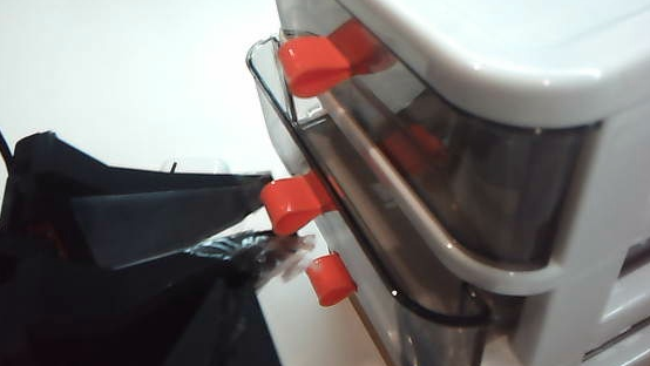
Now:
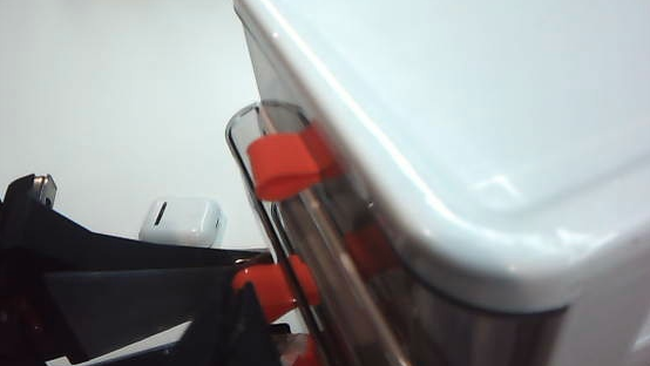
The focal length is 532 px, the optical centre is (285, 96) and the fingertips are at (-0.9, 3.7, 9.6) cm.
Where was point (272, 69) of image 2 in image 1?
out of view
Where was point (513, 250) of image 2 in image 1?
[544, 71]
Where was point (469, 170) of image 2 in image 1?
[491, 24]
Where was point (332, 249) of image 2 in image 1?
[360, 148]
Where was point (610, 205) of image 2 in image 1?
[625, 39]
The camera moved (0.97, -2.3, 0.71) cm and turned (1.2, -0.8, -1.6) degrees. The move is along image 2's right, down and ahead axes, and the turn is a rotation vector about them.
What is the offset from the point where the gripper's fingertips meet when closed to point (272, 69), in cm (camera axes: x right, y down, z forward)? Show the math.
In image 1: out of view, so can't triangulate
Estimated depth ≈ 14.3 cm
Right of the camera = (x - centre x) * depth / focal length = (272 - 285) * 14.3 / 532 = -0.3 cm
Down from the camera = (y - centre y) * depth / focal length = (69 - 96) * 14.3 / 532 = -0.7 cm
From the fingertips = (right, down, depth) - fingertips = (-0.3, -0.7, 14.3) - (-0.9, 3.7, 9.6) = (0.6, -4.4, 4.7) cm
Is that point where the fingertips would close? no
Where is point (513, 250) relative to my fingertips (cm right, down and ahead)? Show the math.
In image 1: (544, 71)
Lens distortion: small
With the camera's turn undone = (544, 71) rotated by (-1.2, 0.8, 1.6) degrees = (554, 89)
Parallax in y = 89 - 250 = -161 px
Pixels from centre = 89 - 96 = -7 px
Depth = (focal length * move down - pixels from centre * move ahead) / parallax = (532 * (-2.3) - (-7) * 0.71) / (-161) = (-1223.6 - (-4.97)) / (-161) = -1218.63 / (-161) = 7.6 cm
Right of the camera = (x - centre x) * depth / focal length = (513 - 285) * 7.6 / 532 = 3.3 cm
Down from the camera = (y - centre y) * depth / focal length = (250 - 96) * 7.6 / 532 = 2.2 cm
From the fingertips = (right, down, depth) - fingertips = (3.3, 2.2, 7.6) - (-0.9, 3.7, 9.6) = (4.2, -1.5, -2.0) cm
Is that point where the fingertips would close? no
